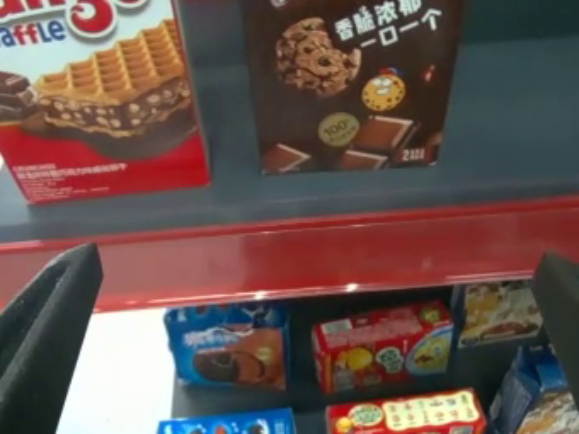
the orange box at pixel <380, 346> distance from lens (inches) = 24
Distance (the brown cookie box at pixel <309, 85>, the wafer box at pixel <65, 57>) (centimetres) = 10
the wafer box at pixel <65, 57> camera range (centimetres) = 22
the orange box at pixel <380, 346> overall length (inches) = 6
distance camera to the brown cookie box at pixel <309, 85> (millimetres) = 241
